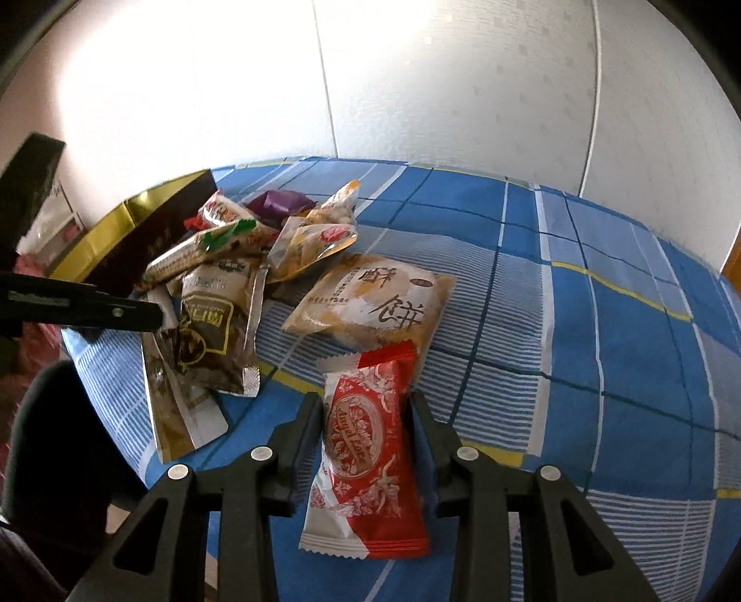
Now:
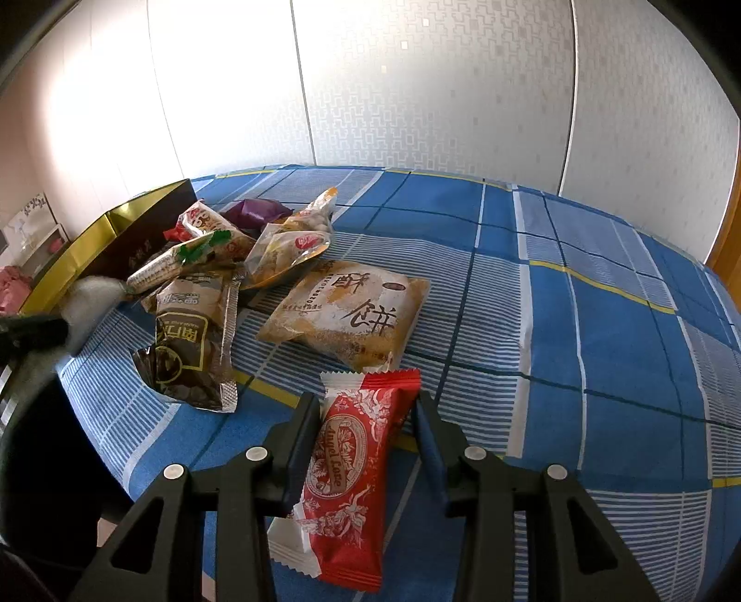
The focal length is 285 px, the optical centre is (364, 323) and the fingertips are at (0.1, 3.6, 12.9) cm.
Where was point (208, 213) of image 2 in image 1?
[226, 205]
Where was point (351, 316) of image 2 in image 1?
[379, 310]
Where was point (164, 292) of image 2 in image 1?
[190, 276]
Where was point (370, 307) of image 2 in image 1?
[398, 302]
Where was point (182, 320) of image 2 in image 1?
[207, 304]
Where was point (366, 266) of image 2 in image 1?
[392, 261]
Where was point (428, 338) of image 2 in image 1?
[453, 335]
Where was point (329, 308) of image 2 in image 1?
[356, 302]
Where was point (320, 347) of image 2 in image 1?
[347, 341]
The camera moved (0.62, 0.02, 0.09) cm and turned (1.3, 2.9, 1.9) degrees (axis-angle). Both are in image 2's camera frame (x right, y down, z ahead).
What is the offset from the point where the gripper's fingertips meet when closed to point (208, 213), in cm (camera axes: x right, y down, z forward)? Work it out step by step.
Same point in image 1: (226, 205)
Lens distortion: too large to triangulate
Depth by eye ≈ 22.1 cm
Right of the camera ≈ -14.5 cm
Down from the camera ≈ -10.2 cm
Offset = (right, down, depth) - fingertips = (-14.5, -10.2, 22.1) - (0.1, 3.6, 12.9) = (-14.6, -13.8, 9.2) cm
Would the fingertips close on that exact spot? no
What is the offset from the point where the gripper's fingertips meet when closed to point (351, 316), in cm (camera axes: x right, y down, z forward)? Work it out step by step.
Same point in image 1: (379, 310)
Lens distortion: small
Corrected for the turn = (379, 310) rotated by (-1.3, -2.9, -1.9) degrees = (364, 316)
Disparity in x = 364 - 351 = 13 px
Pixels from centre = 364 - 364 = 0 px
Depth = (focal length * move right - pixels from centre * move ahead) / disparity = (285 * 0.62 - 0 * 0.09) / 13 = (176.7 - 0) / 13 = 176.7 / 13 = 13.6 cm
Right of the camera = (x - centre x) * depth / focal length = (351 - 364) * 13.6 / 285 = -0.6 cm
Down from the camera = (y - centre y) * depth / focal length = (316 - 323) * 13.6 / 285 = -0.3 cm
Offset = (right, down, depth) - fingertips = (-0.6, -0.3, 13.6) - (0.1, 3.6, 12.9) = (-0.7, -3.9, 0.7) cm
Would the fingertips close on that exact spot? no
